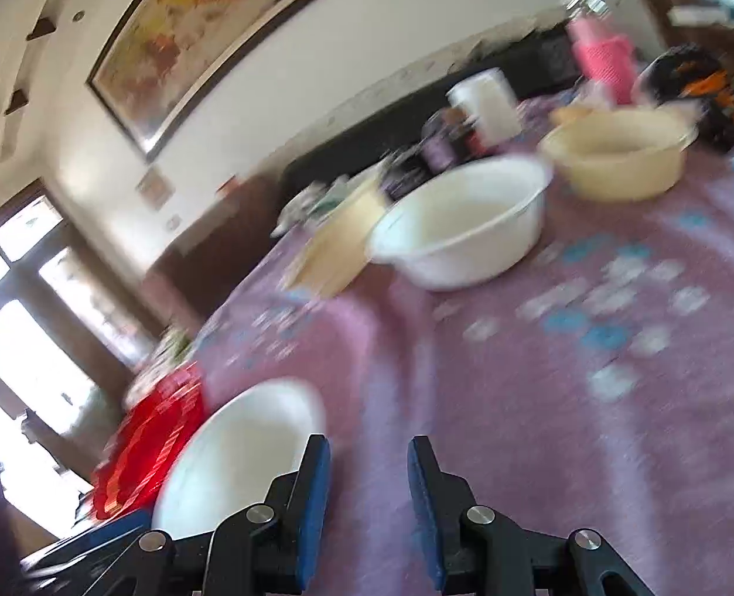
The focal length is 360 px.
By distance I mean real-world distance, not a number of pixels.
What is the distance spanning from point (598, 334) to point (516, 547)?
14.3 cm

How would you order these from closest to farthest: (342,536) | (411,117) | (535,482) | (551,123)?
(535,482), (342,536), (551,123), (411,117)

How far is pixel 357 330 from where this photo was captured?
285 millimetres

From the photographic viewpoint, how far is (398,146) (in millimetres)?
1554

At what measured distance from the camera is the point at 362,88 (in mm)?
1637

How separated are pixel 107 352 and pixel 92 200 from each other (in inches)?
56.33

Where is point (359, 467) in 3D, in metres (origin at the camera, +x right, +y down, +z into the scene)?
(-0.004, 0.093, 0.182)

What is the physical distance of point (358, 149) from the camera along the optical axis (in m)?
1.650

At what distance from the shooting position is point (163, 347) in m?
2.612

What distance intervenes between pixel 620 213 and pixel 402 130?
1477 millimetres

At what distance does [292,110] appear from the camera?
1.798 metres

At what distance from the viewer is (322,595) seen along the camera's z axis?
126 millimetres

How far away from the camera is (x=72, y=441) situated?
2071mm

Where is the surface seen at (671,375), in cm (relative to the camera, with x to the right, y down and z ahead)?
(13.9, 2.9, 11.8)

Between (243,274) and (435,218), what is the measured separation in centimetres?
153.6

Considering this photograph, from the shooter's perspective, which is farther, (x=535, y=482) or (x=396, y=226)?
(x=396, y=226)

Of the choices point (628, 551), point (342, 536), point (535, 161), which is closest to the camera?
point (628, 551)

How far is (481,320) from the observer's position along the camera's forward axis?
8.92 inches

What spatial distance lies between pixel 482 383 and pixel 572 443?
0.214 ft

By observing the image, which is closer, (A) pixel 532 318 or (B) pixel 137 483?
(A) pixel 532 318

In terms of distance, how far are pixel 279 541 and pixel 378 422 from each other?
13.7 centimetres

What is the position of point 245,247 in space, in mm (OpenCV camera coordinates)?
(-607, -268, 1742)

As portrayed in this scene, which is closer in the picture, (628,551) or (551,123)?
(628,551)
